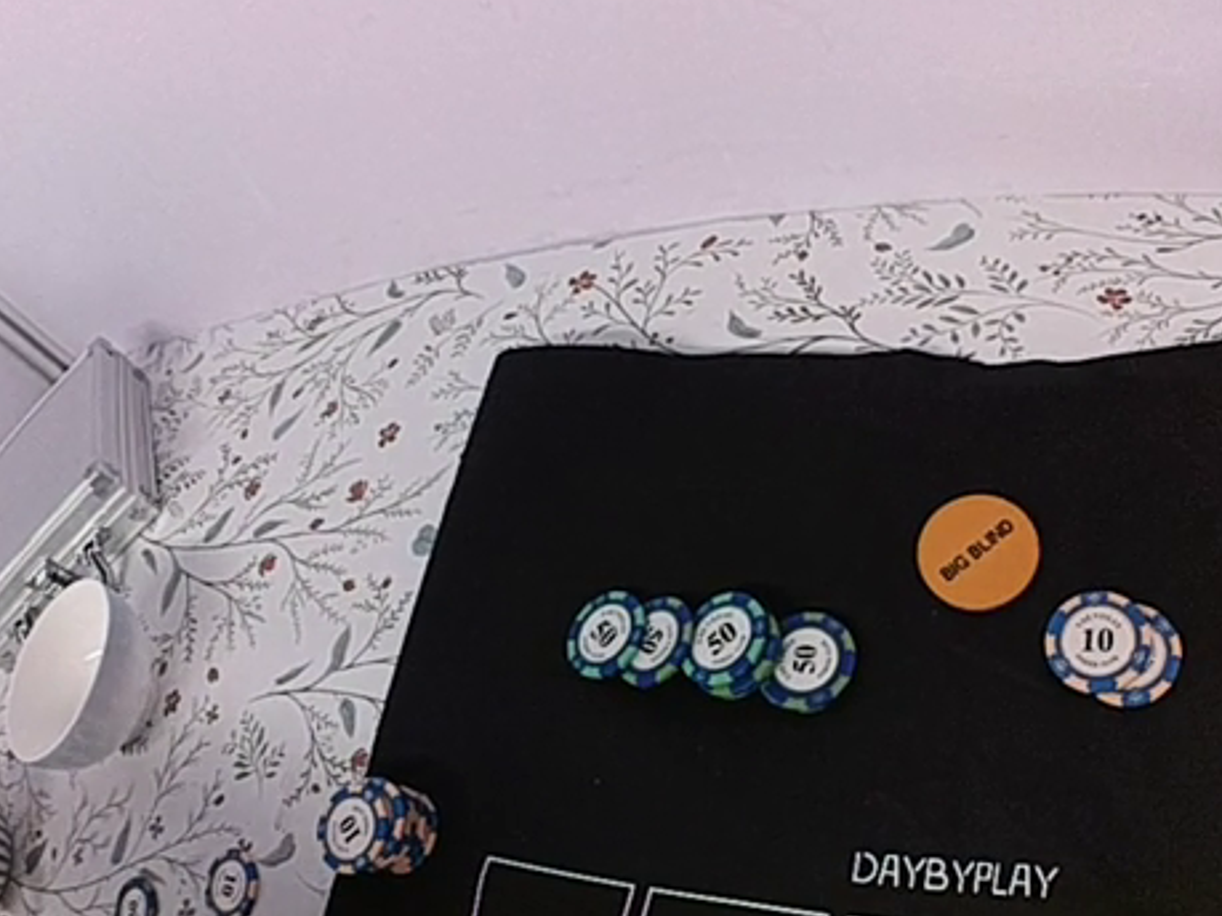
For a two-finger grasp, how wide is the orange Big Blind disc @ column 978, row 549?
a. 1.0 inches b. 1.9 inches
b. 1.9 inches
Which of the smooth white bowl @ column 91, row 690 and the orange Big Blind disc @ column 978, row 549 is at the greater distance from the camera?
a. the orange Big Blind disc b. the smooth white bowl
b. the smooth white bowl
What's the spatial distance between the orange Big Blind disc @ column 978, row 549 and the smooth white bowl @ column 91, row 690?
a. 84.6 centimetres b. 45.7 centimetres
b. 45.7 centimetres
